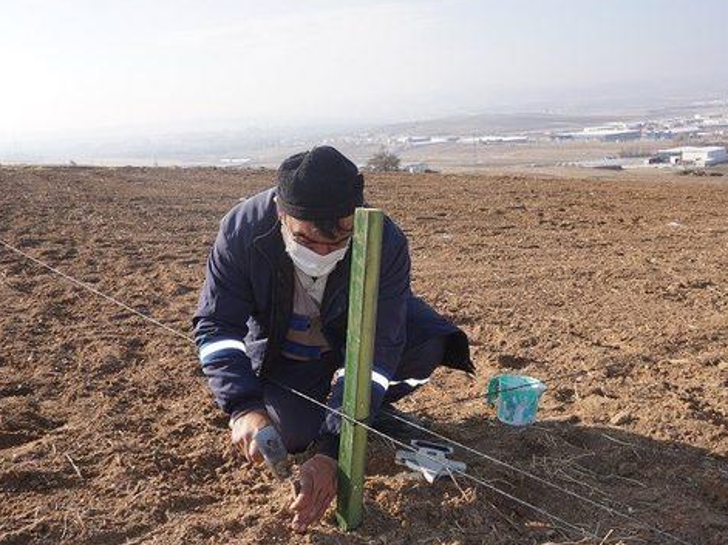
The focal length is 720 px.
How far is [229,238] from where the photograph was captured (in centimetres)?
267

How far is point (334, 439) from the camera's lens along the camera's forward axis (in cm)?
253

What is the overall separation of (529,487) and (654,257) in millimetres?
4616

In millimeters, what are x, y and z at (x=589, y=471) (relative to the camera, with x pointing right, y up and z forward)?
(921, -815, 2968)

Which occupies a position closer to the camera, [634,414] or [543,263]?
[634,414]

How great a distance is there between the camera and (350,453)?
239cm

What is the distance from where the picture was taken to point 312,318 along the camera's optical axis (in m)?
2.91

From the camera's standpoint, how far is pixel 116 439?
315 centimetres

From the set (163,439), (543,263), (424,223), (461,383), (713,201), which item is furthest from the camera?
(713,201)

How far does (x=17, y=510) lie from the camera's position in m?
2.62

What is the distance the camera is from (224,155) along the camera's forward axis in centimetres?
7022

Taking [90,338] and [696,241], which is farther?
[696,241]

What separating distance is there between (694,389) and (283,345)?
2184mm

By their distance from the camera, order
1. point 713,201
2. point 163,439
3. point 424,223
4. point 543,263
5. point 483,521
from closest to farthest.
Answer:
1. point 483,521
2. point 163,439
3. point 543,263
4. point 424,223
5. point 713,201

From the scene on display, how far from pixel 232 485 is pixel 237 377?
0.57 metres

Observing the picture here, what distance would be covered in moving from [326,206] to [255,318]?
2.50ft

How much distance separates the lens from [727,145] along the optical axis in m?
62.9

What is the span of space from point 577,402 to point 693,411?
20.6 inches

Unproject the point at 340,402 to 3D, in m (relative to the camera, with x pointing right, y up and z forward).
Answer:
(-0.08, -0.46, 2.54)

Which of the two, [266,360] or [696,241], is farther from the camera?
[696,241]

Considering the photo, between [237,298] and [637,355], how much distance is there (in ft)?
8.41

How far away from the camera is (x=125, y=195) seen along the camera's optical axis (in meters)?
11.9

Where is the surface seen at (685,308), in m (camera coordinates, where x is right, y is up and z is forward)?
(2.25, -0.25, 5.13)
